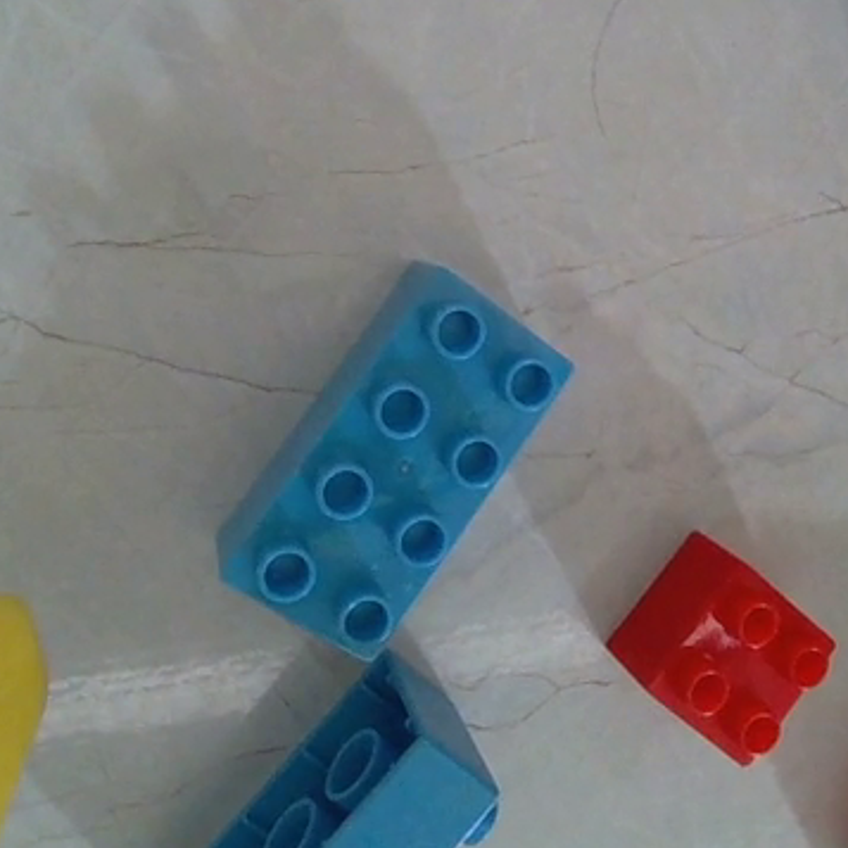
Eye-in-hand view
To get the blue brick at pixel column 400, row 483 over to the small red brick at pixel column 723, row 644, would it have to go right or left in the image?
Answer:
Right.
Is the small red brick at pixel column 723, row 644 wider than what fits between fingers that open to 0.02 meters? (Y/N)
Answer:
Y.
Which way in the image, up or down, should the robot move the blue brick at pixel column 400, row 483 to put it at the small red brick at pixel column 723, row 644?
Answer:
Down.
